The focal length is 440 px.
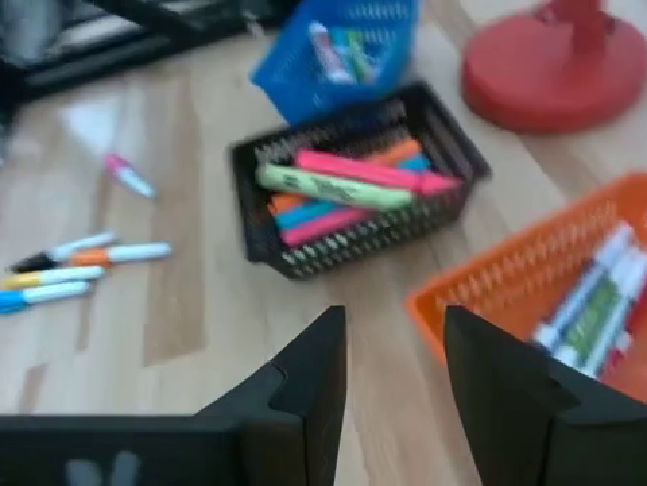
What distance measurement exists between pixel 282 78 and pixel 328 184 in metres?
0.15

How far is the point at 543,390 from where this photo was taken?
61 millimetres

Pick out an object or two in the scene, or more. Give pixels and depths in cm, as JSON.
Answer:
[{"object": "orange tray", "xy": [622, 297], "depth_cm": 21.6}, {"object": "black tray", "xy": [352, 191], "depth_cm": 29.4}]

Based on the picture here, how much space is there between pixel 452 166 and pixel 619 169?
12.0 centimetres

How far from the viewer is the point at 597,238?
0.24 metres

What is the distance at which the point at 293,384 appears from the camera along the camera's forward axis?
67 mm

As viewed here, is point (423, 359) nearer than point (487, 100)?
Yes

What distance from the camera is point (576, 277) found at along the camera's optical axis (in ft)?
0.84

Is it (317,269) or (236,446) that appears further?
(317,269)

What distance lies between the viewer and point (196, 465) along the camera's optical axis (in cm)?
3.7

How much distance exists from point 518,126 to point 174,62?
1.349 feet

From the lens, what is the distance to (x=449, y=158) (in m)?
0.30

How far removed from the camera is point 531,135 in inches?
13.05

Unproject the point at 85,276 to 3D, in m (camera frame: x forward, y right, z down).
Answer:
(0.356, -0.187, 0.026)

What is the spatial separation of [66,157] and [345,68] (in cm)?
30.7

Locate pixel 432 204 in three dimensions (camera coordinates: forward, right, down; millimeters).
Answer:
(262, 66, -23)

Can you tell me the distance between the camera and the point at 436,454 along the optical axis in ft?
0.73

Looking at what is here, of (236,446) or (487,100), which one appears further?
(487,100)
